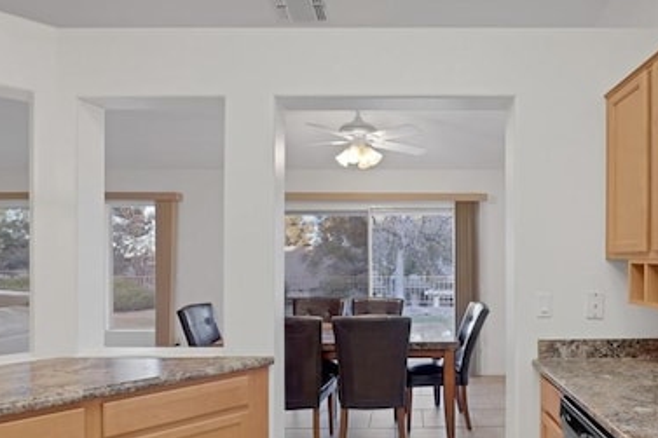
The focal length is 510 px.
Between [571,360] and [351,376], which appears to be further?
[351,376]

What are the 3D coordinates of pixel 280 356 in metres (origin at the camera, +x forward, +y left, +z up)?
(2.50, 0.22, -0.67)

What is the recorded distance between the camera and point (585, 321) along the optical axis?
2.20 meters

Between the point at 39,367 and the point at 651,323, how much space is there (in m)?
2.73

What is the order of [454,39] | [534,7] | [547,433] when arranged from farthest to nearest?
[534,7]
[454,39]
[547,433]

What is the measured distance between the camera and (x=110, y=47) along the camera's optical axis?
104 inches

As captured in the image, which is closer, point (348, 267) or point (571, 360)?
point (571, 360)

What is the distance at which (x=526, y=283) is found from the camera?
226 centimetres

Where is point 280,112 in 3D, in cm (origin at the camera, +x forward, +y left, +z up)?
(261, 22, 51)

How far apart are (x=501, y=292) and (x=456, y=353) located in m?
1.79

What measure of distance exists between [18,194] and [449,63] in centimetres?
511

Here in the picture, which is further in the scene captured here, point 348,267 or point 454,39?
point 348,267

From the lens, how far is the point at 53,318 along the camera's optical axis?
102 inches

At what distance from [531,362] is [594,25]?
86.4 inches

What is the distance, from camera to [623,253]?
1.98 metres

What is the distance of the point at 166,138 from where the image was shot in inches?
211

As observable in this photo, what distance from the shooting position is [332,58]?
98.3 inches

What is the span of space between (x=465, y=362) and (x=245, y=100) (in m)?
2.55

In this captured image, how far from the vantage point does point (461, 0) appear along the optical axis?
3012mm

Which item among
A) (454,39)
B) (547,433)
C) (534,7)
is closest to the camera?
(547,433)

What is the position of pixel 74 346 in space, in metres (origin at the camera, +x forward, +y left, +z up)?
(2.59, 1.17, -0.61)

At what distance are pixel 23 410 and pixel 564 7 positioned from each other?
129 inches

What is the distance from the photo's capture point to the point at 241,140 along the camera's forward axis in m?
2.52
